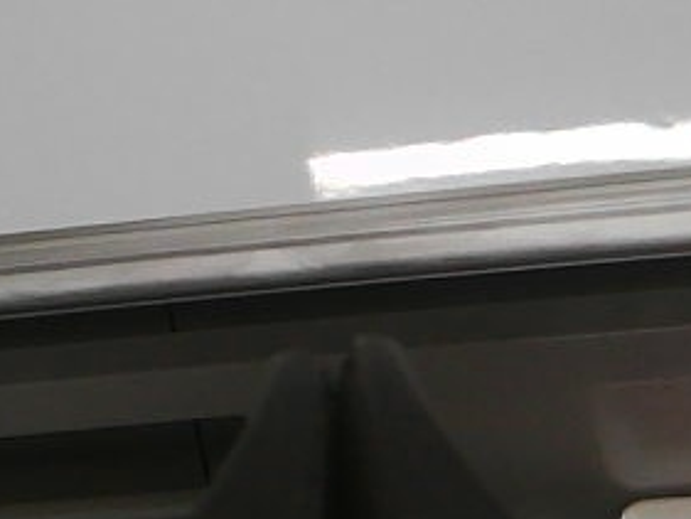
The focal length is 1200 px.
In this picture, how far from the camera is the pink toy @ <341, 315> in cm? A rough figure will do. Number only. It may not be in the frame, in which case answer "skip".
skip
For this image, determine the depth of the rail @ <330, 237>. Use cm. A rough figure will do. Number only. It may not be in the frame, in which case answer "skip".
30
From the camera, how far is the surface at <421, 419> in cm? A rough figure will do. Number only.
10
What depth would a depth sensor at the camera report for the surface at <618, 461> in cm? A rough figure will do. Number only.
39
